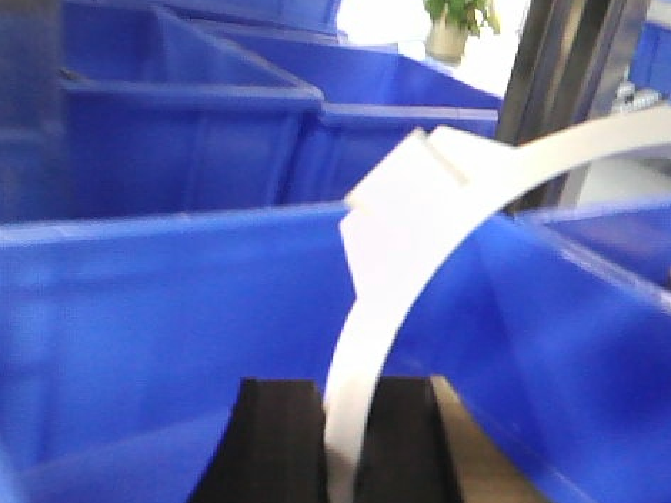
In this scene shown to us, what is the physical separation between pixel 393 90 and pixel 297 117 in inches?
17.68

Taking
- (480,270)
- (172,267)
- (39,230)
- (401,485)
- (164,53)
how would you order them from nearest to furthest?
(401,485), (39,230), (172,267), (480,270), (164,53)

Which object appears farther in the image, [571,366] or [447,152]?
[571,366]

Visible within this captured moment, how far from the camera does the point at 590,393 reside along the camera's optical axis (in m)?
0.501

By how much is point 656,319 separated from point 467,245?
15.8 centimetres

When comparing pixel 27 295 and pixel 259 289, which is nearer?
pixel 27 295

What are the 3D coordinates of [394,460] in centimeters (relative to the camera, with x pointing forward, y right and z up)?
(9.4, 0.8, -2.8)

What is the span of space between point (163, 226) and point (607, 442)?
33.9 cm

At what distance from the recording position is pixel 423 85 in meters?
1.056

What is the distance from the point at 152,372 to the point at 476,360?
267 millimetres

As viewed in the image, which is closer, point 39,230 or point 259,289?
point 39,230

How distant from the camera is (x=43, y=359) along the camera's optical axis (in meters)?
0.380

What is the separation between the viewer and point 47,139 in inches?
17.37

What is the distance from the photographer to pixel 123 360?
416 mm

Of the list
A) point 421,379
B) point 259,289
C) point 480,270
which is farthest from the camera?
point 480,270

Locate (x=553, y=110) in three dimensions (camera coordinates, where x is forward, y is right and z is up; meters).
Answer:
(0.757, 0.235, 0.153)

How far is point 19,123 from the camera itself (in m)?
0.425

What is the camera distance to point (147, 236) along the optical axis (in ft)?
1.267

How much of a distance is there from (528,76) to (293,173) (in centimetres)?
27.3

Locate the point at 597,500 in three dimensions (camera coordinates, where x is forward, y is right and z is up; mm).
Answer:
(508, 187, -178)

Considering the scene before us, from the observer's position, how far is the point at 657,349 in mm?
460

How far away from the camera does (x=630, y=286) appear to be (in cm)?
48.2

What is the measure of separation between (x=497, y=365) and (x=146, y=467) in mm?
276
